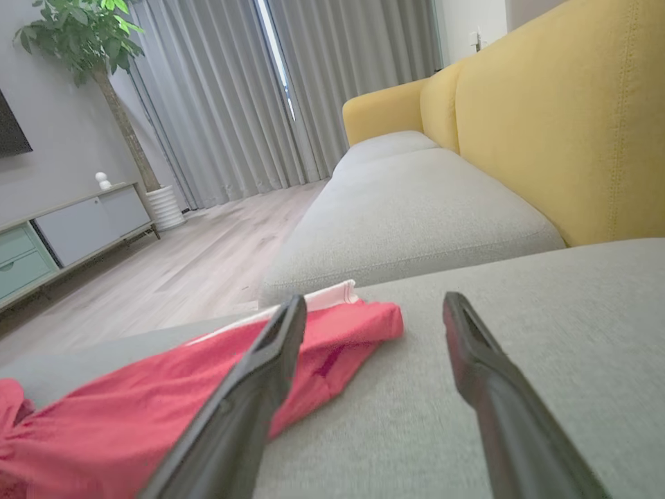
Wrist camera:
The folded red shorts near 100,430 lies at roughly 23cm from the camera.
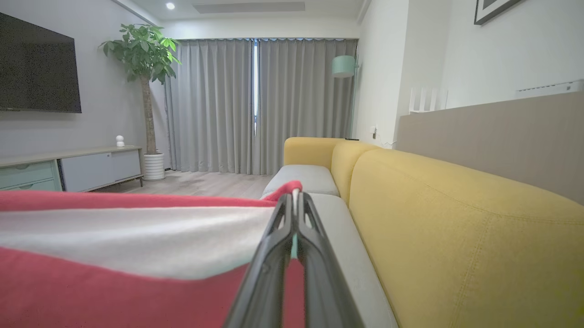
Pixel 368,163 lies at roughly 115cm from the camera.
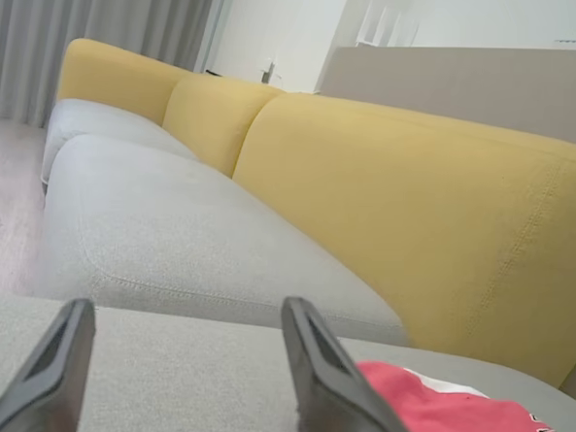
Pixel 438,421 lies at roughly 35cm from the camera.
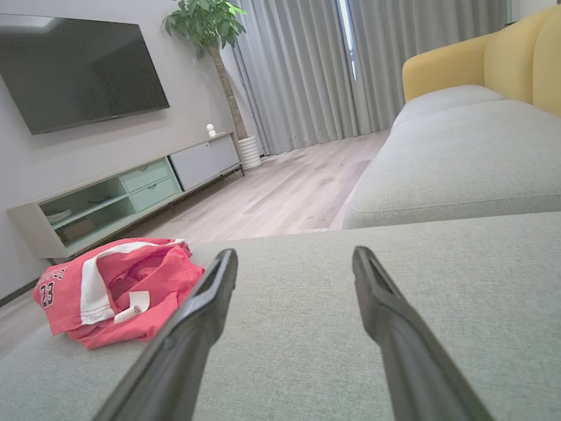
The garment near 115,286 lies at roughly 38cm from the camera.
